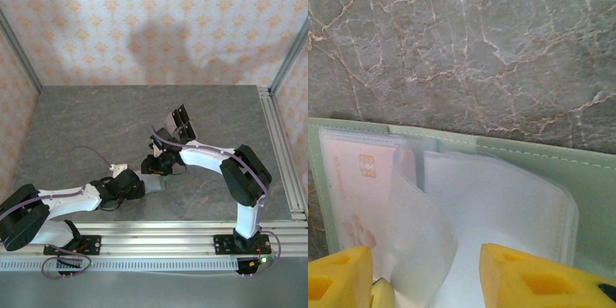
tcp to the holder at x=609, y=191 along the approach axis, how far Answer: about 0.6 cm
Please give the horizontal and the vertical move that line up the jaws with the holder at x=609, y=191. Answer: right by 6.1 cm and up by 2.3 cm
